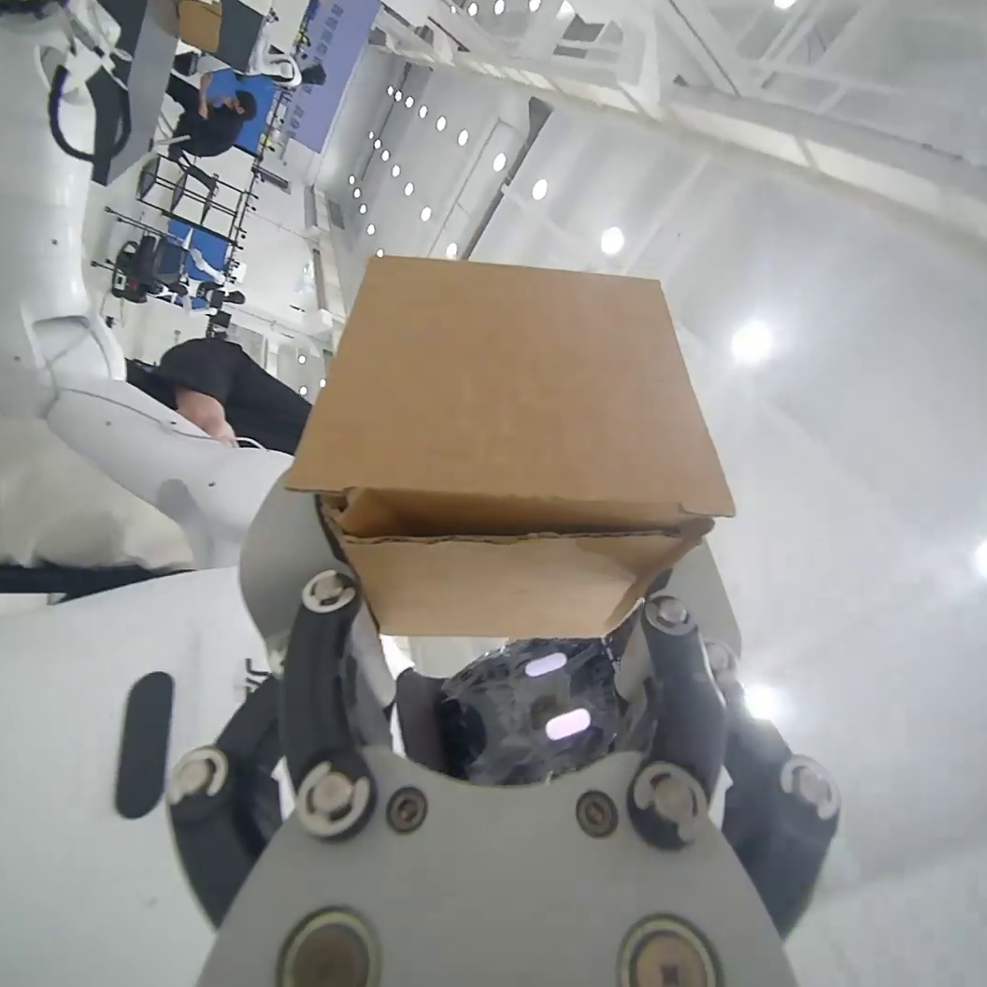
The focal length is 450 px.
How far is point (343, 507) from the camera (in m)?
0.081
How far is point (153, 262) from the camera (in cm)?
469.4
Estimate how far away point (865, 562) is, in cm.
366.0
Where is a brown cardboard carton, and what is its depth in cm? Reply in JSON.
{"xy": [198, 32], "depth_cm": 86.0}
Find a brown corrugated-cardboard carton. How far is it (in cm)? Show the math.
Pixel: (505, 450)
Edge pixels: (303, 438), (722, 471)
Size in pixels = sqrt((722 - 303)^2 + (471 - 438)^2) = 420 px
Real size ≈ 7.8 cm
Distance = focal length * real size / size in pixels = 450 * 7.8 / 420 = 8.4 cm
